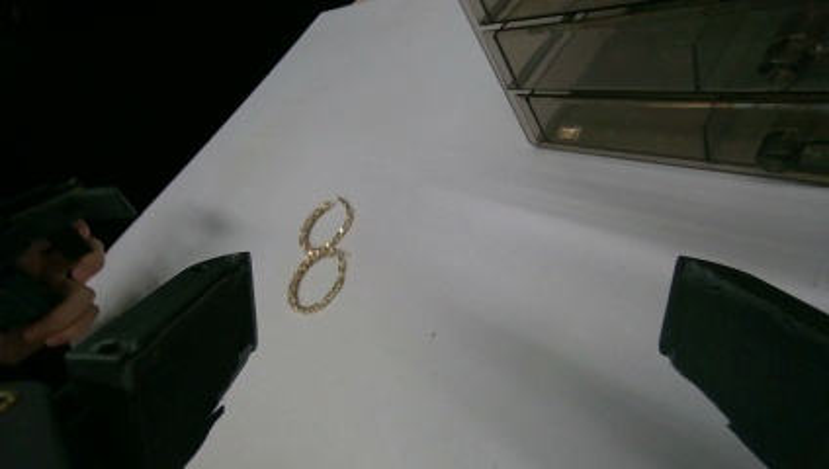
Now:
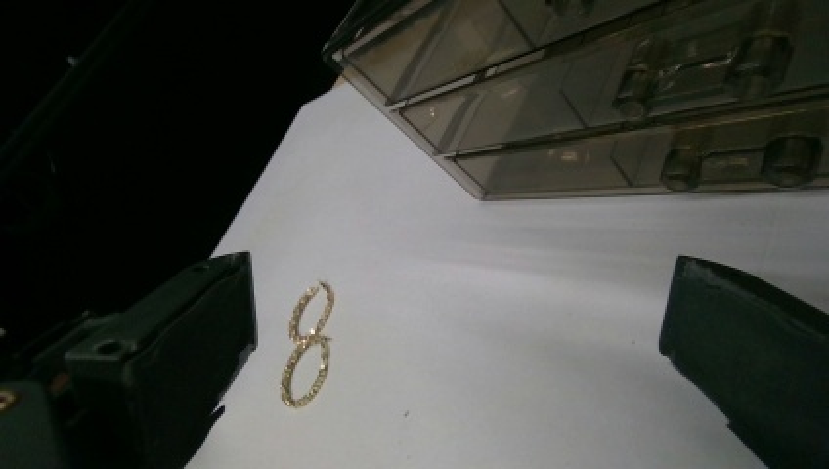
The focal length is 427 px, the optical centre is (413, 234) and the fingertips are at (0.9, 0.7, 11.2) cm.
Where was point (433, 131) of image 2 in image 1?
[516, 63]
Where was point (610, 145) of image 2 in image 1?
[707, 114]
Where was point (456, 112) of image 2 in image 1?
[540, 48]
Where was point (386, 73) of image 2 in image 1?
out of view
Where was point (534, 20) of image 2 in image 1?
out of view
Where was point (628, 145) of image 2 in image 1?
[721, 118]
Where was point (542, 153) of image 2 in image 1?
[624, 109]
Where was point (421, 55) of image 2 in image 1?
out of view
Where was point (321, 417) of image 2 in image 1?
[334, 328]
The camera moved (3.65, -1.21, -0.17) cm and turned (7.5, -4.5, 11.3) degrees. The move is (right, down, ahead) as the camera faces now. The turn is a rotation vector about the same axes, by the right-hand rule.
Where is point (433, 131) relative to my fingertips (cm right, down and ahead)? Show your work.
Match in image 1: (516, 63)
Lens distortion: small
Corrected for the turn = (516, 63) rotated by (-7.5, 4.5, -11.3) degrees = (517, 103)
Parallax in x = 517 - 433 = 84 px
Pixels from centre = 517 - 413 = 104 px
Depth = (focal length × move right - pixels from centre × move ahead) / parallax = (427 × 3.65 - 104 × (-0.17)) / 84 = (1558.55 - (-17.68)) / 84 = 1576.23 / 84 = 18.8 cm
Right of the camera = (x - centre x) × depth / focal length = (433 - 413) × 18.8 / 427 = 0.9 cm
Down from the camera = (y - centre y) × depth / focal length = (131 - 234) × 18.8 / 427 = -4.5 cm
From the fingertips = (right, down, depth) - fingertips = (0.9, -4.5, 18.8) - (0.9, 0.7, 11.2) = (0.0, -5.2, 7.6) cm
If I closed now, would that point be between the fingertips? no
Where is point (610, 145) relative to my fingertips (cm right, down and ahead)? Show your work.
Match in image 1: (707, 114)
Lens distortion: small
Corrected for the turn = (707, 114) rotated by (-7.5, 4.5, -11.3) degrees = (722, 108)
Parallax in x = 722 - 610 = 112 px
Pixels from centre = 722 - 413 = 309 px
Depth = (focal length × move right - pixels from centre × move ahead) / parallax = (427 × 3.65 - 309 × (-0.17)) / 112 = (1558.55 - (-52.53)) / 112 = 1611.08 / 112 = 14.4 cm
Right of the camera = (x - centre x) × depth / focal length = (610 - 413) × 14.4 / 427 = 6.6 cm
Down from the camera = (y - centre y) × depth / focal length = (145 - 234) × 14.4 / 427 = -3.0 cm
From the fingertips = (right, down, depth) - fingertips = (6.6, -3.0, 14.4) - (0.9, 0.7, 11.2) = (5.7, -3.7, 3.2) cm
If I closed now, would that point be between the fingertips? no
